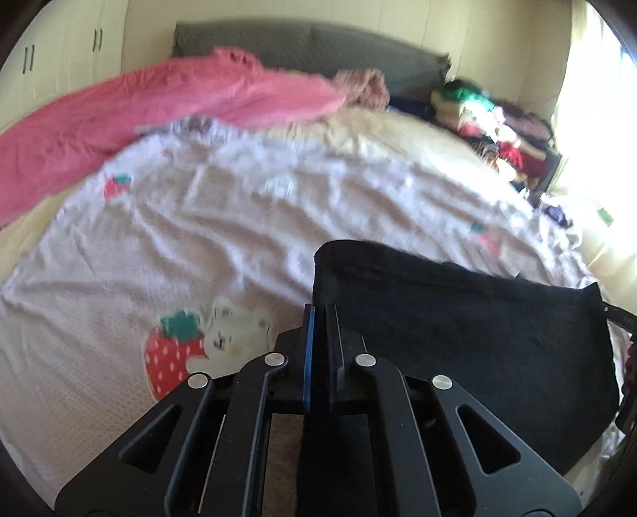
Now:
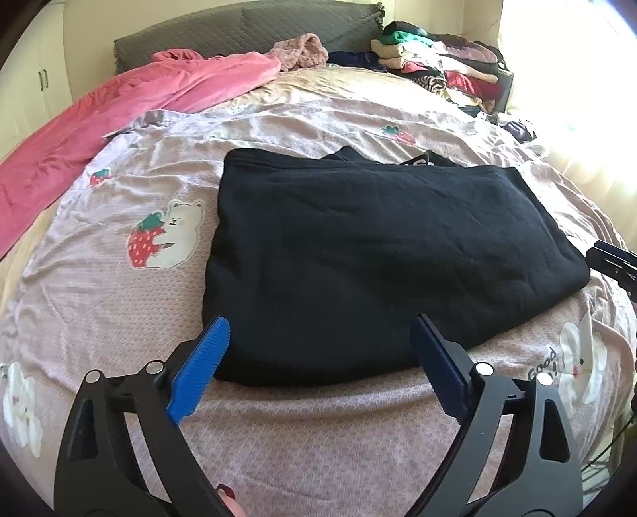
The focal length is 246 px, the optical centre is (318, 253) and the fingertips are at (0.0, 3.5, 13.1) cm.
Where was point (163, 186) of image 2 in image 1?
[202, 255]
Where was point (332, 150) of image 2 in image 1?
[430, 255]
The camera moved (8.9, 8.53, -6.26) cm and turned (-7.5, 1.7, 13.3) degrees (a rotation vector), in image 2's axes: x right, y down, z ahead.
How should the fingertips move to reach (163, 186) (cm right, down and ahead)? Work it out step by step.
Match in image 1: (202, 255)
Lens distortion: too large to triangulate
Depth ≈ 25.5 cm
Right of the camera ≈ -19.4 cm
Down from the camera ≈ -8.4 cm
From the fingertips = (right, down, depth) − fingertips = (-19.4, -8.4, 25.5) − (0.0, 3.5, 13.1) = (-19.4, -11.9, 12.4) cm
Would closing now pinch that exact spot? no
